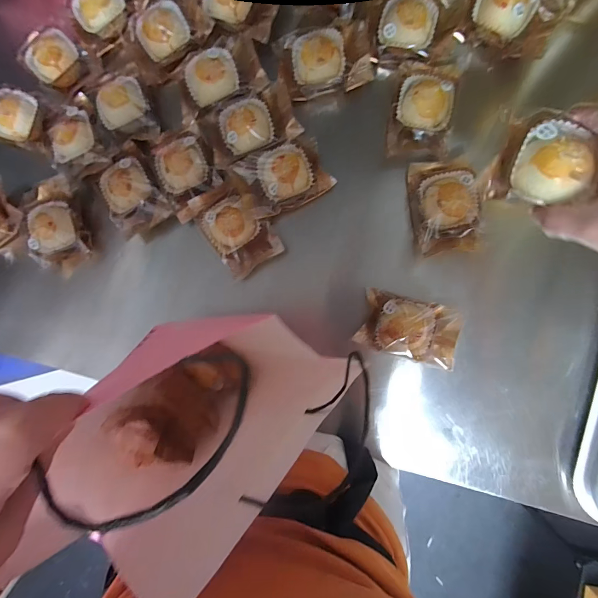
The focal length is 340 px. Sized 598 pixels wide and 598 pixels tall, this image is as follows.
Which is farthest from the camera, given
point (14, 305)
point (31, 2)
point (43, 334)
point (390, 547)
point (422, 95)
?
point (43, 334)

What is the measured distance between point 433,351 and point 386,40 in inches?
15.54

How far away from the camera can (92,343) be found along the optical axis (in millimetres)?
1080

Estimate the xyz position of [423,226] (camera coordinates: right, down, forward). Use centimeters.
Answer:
(15.5, -9.0, 42.1)

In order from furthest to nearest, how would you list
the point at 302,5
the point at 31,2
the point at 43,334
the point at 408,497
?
1. the point at 408,497
2. the point at 43,334
3. the point at 31,2
4. the point at 302,5

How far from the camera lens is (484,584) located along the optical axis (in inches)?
50.44

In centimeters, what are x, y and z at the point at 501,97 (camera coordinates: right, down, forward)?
(31.7, -31.7, 53.1)

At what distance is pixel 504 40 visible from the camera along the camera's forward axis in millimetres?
418

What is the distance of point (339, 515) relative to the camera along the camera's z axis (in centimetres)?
30.4

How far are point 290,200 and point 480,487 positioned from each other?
0.455m

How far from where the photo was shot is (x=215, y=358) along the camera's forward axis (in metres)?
0.384

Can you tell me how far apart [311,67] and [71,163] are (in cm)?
34.3

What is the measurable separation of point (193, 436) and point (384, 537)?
0.214 m

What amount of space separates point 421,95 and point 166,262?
3.411ft

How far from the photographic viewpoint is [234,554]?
0.797ft

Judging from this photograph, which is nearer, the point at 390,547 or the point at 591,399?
the point at 390,547

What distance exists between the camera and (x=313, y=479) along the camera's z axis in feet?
1.053

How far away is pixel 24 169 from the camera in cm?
65.3

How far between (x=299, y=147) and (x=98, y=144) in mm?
272

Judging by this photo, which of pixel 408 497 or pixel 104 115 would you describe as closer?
pixel 104 115

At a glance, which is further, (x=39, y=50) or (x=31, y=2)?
(x=31, y=2)

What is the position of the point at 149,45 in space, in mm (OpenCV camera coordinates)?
(-202, -344, 458)

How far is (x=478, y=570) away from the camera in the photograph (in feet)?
4.212
